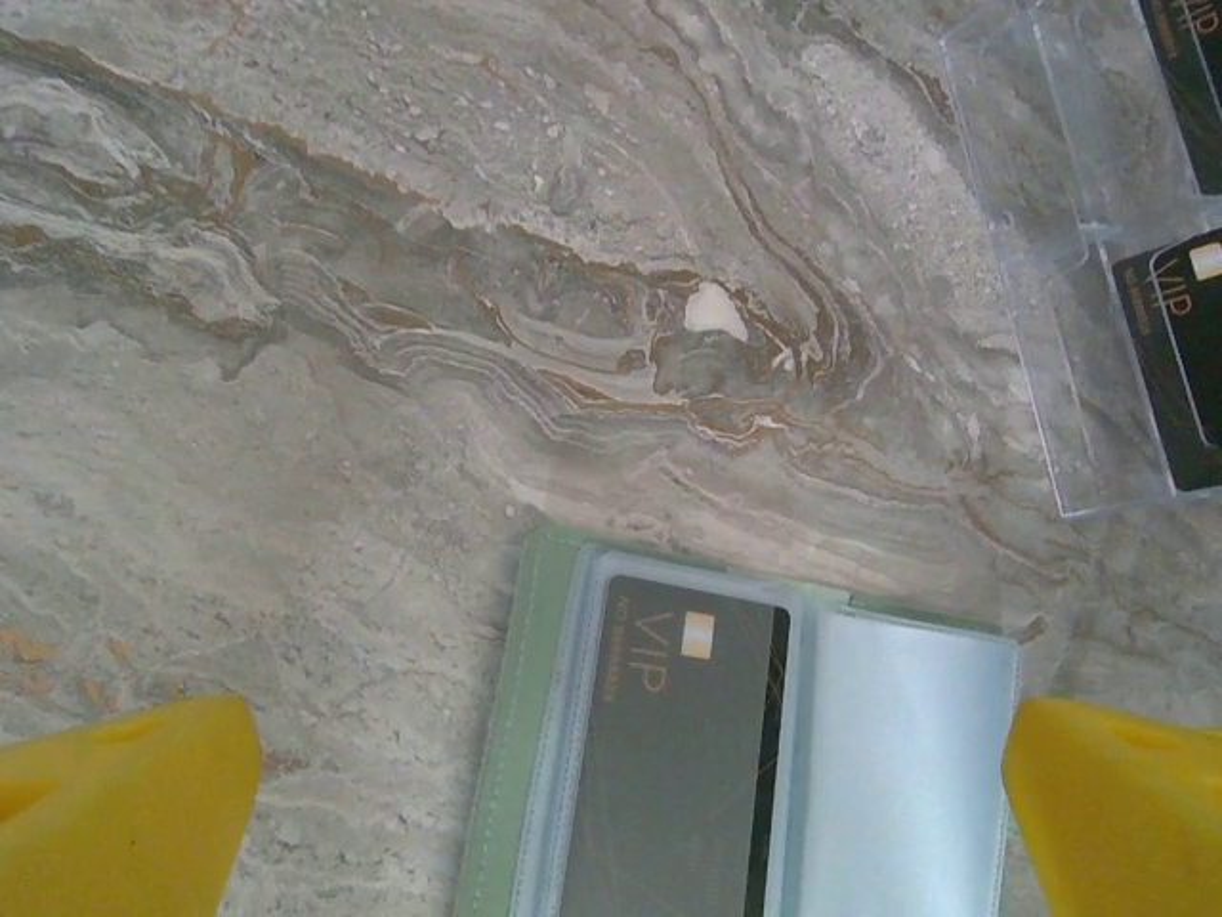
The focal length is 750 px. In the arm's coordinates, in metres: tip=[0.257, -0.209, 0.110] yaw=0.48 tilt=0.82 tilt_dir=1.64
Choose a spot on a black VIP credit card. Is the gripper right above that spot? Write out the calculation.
Black VIP credit card: pixel (678, 757)
Going straight down, the gripper lands at: (470, 712)
Offset right in the image ≈ 0.055 m
Offset up in the image ≈ -0.012 m
Image right, in the arm's axes = (cos(yaw), sin(yaw)) = (cos(0.48), sin(0.48)) = (0.887, 0.462)
Image up, in the arm's axes = (-sin(yaw), cos(yaw)) = (-0.462, 0.887)
Move = offset right × image right + offset up × image up = 0.055 × (0.887, 0.462) + (-0.012) × (-0.462, 0.887) = (0.054, 0.015) m
New position = tip + move = (0.257, -0.209) + (0.054, 0.015) = (0.311, -0.194) m
Length of the move = √(0.054² + 0.015²) = 0.056 m
Lined up (within 0.02 m)? 0.056 ≥ 0.02, so no
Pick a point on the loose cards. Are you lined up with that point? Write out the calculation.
Loose cards: pixel (1186, 373)
Going straight down, the gripper lands at: (470, 712)
Offset right in the image ≈ 0.229 m
Offset up in the image ≈ 0.109 m
Image right, in the arm's axes = (cos(yaw), sin(yaw)) = (cos(0.48), sin(0.48)) = (0.887, 0.462)
Image up, in the arm's axes = (-sin(yaw), cos(yaw)) = (-0.462, 0.887)
Move = offset right × image right + offset up × image up = 0.229 × (0.887, 0.462) + 0.109 × (-0.462, 0.887) = (0.153, 0.202) m
New position = tip + move = (0.257, -0.209) + (0.153, 0.202) = (0.410, -0.007) m
Length of the move = √(0.153² + 0.202²) = 0.253 m
Lined up (within 0.02 m)? 0.253 ≥ 0.02, so no
